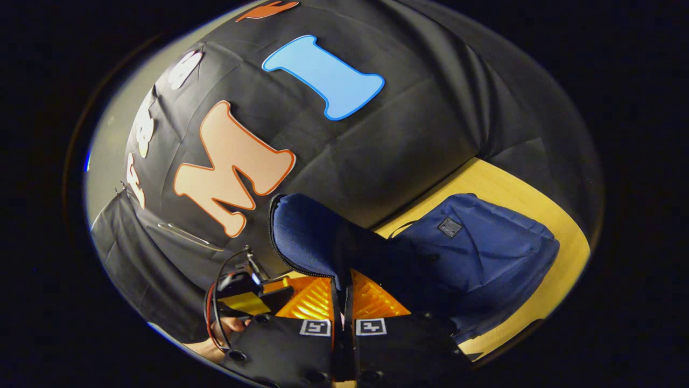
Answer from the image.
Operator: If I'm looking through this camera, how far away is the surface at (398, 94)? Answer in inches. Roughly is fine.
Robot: Roughly 11 inches.
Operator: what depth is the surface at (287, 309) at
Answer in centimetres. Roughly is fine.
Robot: Close to 8 centimetres.
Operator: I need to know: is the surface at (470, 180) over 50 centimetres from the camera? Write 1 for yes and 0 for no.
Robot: 0
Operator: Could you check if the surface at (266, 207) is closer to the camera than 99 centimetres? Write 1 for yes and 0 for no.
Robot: 1
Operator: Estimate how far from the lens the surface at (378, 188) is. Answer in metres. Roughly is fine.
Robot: Estimated at 0.41 metres.
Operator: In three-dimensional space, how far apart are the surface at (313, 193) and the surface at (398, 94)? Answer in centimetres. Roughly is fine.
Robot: I'd say 31 centimetres.
